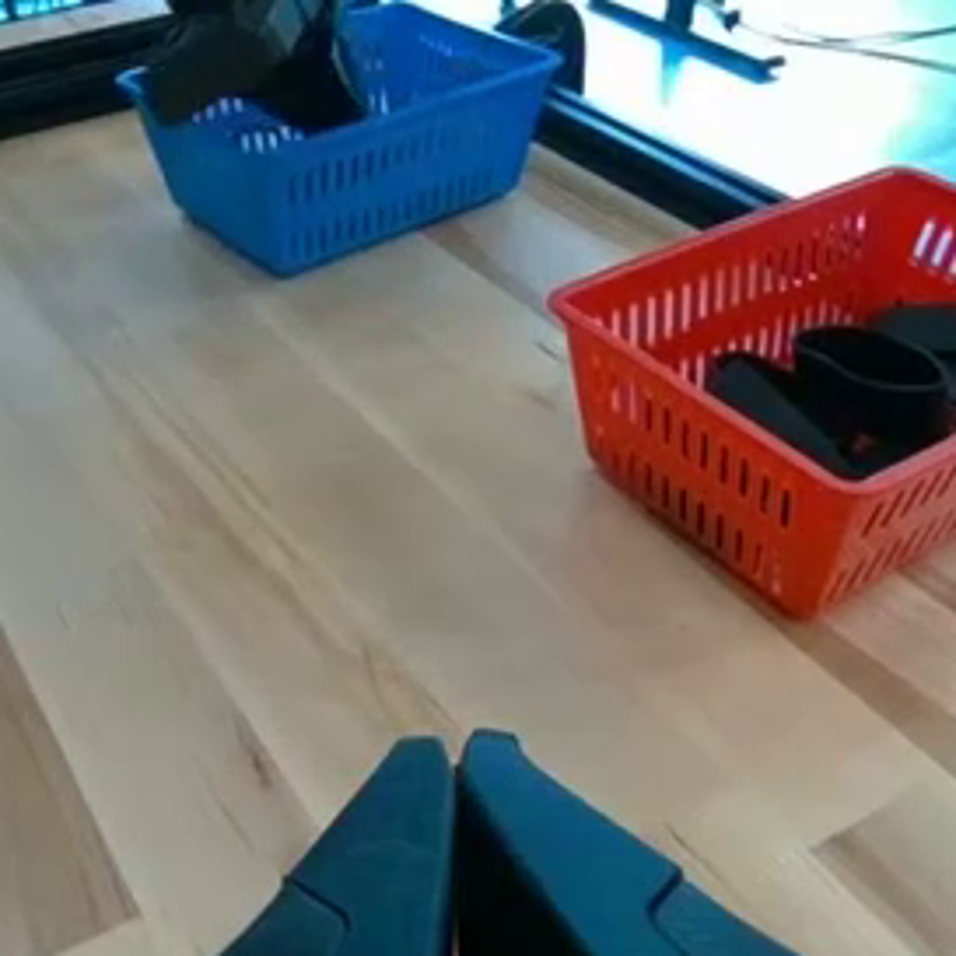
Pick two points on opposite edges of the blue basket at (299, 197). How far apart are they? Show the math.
Real size ≈ 16.3 cm
Edge pixels: (166, 185), (548, 81)
Apparent size = √((548 - 166)² + (185 - 81)²) = 396 px
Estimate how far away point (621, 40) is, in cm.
316.1
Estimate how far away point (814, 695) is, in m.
0.28
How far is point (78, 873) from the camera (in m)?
0.26
